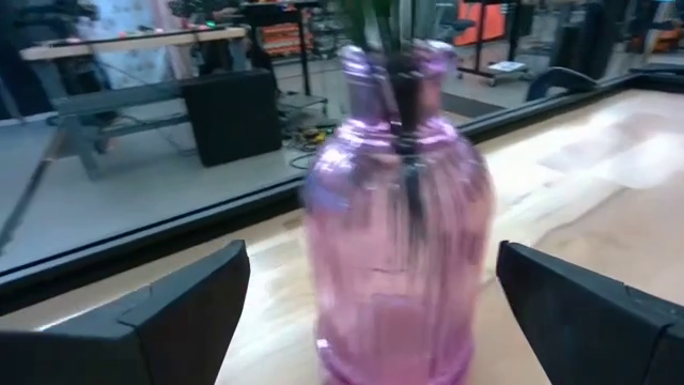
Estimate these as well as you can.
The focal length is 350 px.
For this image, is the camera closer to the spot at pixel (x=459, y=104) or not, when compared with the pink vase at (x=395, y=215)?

no

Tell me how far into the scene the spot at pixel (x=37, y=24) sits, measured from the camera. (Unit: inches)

About 88.0 in.

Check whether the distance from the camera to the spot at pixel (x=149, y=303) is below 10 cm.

yes

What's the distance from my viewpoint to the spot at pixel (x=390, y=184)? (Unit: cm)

Roughly 9.2 cm from the viewpoint.

